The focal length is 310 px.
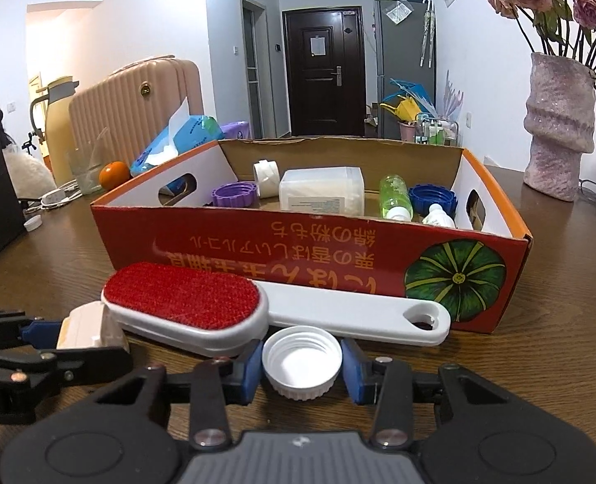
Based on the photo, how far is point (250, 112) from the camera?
3.491 metres

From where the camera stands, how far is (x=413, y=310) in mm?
161

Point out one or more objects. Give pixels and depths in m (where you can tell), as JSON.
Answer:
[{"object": "lint brush", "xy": [227, 307], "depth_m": 0.168}, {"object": "purple lid", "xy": [234, 194], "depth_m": 0.368}, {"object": "white cap", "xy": [301, 363], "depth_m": 0.134}, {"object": "green bottle", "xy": [395, 195], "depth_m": 0.287}, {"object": "clear container", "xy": [322, 191]}, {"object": "box", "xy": [301, 249], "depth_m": 0.177}]

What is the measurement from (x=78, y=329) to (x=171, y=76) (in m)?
0.520

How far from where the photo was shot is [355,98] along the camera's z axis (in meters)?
4.269

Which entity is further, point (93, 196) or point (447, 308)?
point (93, 196)

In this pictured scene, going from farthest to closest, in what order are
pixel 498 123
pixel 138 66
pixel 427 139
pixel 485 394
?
pixel 427 139
pixel 498 123
pixel 138 66
pixel 485 394

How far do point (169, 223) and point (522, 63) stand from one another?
1.255 meters

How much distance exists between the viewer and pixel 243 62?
3.039 meters

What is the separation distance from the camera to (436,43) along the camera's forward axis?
7.259 ft

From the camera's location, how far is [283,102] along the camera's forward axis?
4426 millimetres

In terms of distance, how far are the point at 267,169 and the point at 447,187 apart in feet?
0.701

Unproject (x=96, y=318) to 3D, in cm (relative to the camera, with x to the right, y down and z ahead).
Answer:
(-11.6, 4.1, 14.6)

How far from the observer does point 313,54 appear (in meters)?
4.070

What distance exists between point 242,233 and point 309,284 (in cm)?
5.1

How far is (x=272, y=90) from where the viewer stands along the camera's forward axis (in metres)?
3.991

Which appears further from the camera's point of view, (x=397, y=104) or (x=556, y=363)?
(x=397, y=104)

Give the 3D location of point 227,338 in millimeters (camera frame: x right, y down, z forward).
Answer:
(-37, 50, 155)
